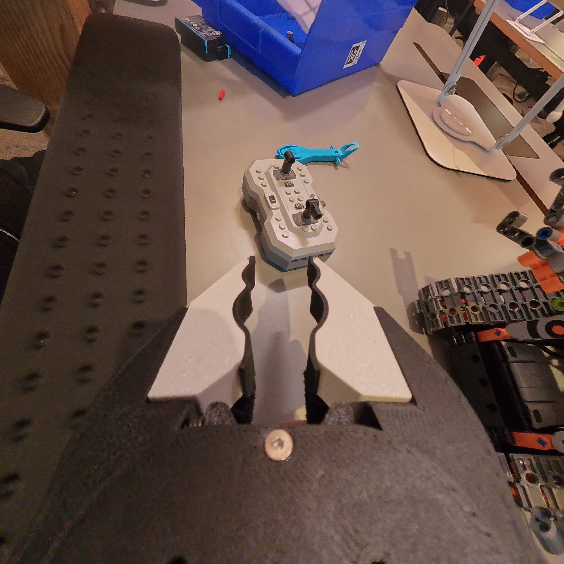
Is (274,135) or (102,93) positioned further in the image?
(274,135)

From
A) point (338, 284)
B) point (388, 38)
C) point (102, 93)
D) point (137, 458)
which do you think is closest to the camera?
point (137, 458)

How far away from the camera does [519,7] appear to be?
1613mm

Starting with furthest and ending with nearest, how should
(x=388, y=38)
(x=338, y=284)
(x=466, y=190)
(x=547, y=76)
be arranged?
(x=547, y=76) > (x=388, y=38) > (x=466, y=190) > (x=338, y=284)

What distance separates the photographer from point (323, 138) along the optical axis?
1.004 ft

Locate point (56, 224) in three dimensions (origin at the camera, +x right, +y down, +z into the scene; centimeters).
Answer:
(-15.2, -3.8, 15.9)

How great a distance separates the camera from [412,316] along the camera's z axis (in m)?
0.219

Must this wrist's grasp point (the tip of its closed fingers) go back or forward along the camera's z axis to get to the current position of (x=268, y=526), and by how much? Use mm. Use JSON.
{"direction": "back", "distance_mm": 113}

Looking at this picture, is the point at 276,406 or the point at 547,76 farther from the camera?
the point at 547,76

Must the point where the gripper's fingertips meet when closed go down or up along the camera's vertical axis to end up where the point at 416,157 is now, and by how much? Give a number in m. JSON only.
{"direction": "up", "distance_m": 0.164}

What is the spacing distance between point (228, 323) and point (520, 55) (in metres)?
2.483

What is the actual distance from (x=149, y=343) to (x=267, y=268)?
136 millimetres

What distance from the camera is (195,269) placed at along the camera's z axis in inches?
7.48

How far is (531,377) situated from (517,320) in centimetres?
3.8

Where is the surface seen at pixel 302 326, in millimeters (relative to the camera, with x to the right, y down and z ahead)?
(16, 36, 190)

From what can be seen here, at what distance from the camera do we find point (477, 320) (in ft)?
0.568

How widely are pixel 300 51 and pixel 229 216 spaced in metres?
0.227

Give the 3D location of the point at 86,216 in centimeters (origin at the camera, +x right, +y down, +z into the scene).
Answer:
(-13.7, -4.6, 16.6)

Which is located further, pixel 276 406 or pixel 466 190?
pixel 466 190

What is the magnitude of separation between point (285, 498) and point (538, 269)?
183mm

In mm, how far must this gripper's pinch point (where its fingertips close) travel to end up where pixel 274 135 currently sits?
209

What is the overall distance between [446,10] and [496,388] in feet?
10.607

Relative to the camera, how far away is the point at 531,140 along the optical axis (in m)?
0.461

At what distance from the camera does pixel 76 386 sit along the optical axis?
4.91 inches

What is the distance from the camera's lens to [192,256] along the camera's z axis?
194mm

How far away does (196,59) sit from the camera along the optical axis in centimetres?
31.4

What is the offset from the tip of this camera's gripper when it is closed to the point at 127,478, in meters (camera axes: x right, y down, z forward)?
(-0.029, 0.052, -0.108)
